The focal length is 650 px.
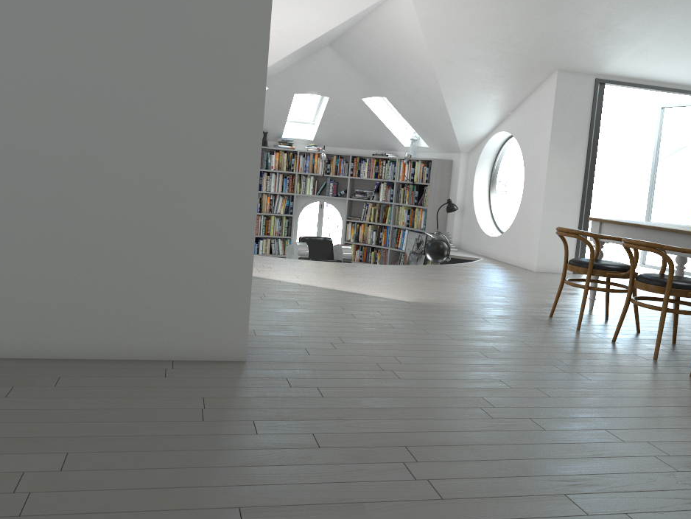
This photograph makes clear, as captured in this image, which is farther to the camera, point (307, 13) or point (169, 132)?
point (307, 13)

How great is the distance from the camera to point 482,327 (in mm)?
4646

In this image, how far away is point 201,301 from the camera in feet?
10.7

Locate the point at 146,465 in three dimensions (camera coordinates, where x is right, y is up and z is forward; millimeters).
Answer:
(-646, -666, 2137)

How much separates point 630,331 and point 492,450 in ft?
9.62

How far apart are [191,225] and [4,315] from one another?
953 mm

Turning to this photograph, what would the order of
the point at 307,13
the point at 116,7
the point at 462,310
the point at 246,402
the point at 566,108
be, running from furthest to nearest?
1. the point at 566,108
2. the point at 307,13
3. the point at 462,310
4. the point at 116,7
5. the point at 246,402

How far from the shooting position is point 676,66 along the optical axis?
7784 millimetres

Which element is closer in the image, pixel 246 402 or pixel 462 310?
pixel 246 402

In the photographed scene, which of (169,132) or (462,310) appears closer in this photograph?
(169,132)

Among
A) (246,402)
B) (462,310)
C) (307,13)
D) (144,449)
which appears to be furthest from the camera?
(307,13)

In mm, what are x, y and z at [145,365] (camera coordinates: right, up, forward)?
(-963, -508, 3151)

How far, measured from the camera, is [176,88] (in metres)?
3.08

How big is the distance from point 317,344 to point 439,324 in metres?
1.16

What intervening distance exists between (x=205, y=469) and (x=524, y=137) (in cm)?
725

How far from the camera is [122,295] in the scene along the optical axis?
3.16 m

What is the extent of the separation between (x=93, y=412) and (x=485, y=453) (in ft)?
4.93

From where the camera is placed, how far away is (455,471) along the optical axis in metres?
2.31

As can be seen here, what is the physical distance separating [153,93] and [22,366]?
1.40 m

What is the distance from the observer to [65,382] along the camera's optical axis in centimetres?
283

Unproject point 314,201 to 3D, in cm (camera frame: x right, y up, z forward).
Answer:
(-58, 107, 1203)

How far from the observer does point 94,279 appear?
3118 millimetres

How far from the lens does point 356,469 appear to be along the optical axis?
224 centimetres
